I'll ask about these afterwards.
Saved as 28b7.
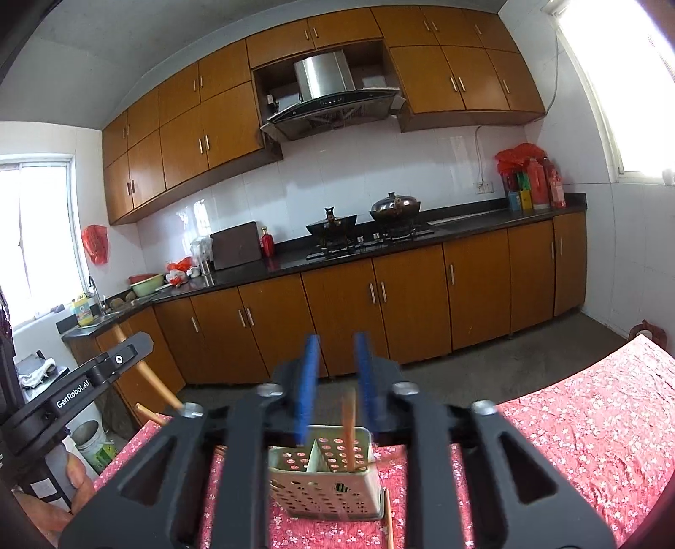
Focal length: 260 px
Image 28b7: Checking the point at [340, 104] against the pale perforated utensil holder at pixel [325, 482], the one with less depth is the pale perforated utensil holder at pixel [325, 482].
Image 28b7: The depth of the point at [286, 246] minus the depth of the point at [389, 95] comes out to 0.7 meters.
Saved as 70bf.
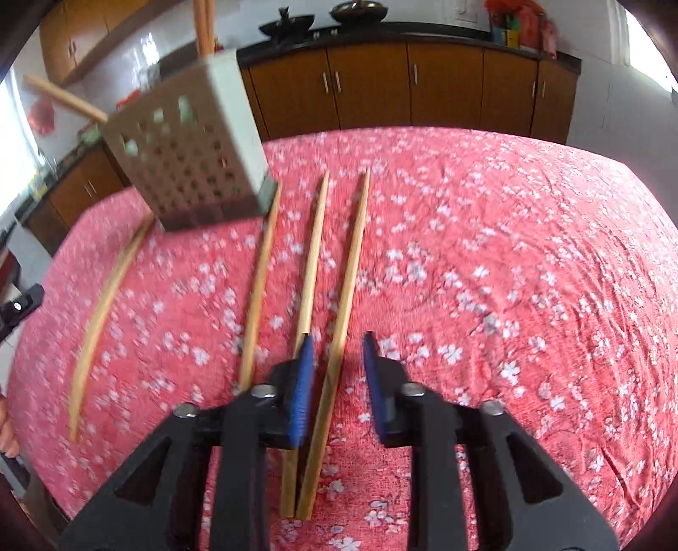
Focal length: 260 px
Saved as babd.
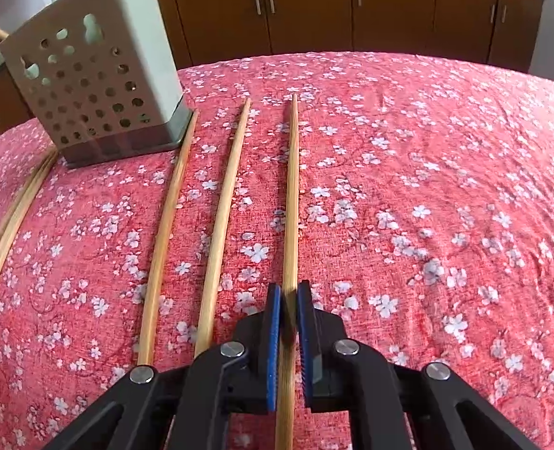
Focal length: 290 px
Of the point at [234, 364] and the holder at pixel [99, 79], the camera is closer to the point at [234, 364].
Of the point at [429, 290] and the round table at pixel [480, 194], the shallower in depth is the point at [429, 290].
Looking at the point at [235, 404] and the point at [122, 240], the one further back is the point at [122, 240].
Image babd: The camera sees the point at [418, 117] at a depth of 0.2 meters.
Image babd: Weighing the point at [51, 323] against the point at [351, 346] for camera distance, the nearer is the point at [351, 346].
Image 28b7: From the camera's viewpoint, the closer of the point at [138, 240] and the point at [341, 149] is the point at [341, 149].
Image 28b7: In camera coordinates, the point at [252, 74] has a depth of 1.3 meters.
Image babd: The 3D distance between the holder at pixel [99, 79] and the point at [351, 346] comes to 0.2 meters.
